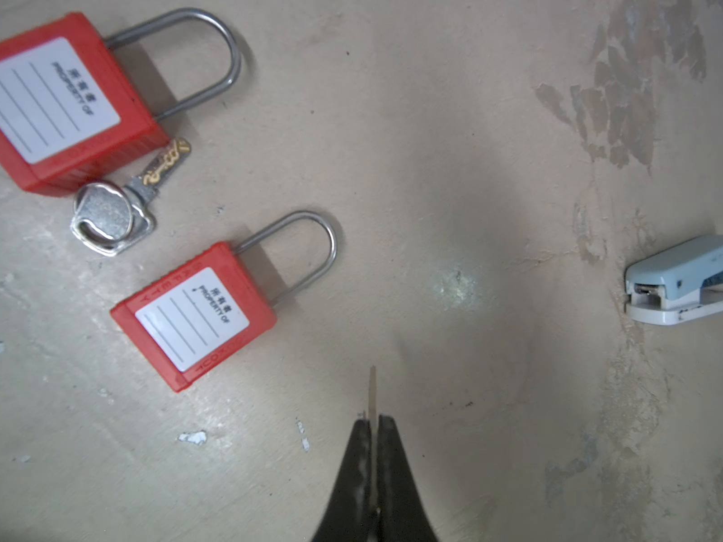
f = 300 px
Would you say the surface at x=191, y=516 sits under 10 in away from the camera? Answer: yes
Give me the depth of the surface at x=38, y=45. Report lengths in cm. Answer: 9.9 cm
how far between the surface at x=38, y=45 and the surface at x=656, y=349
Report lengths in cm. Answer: 39.1 cm
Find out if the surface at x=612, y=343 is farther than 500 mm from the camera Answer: no
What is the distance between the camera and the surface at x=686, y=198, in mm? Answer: 232 mm
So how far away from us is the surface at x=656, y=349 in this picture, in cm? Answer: 23.9 cm
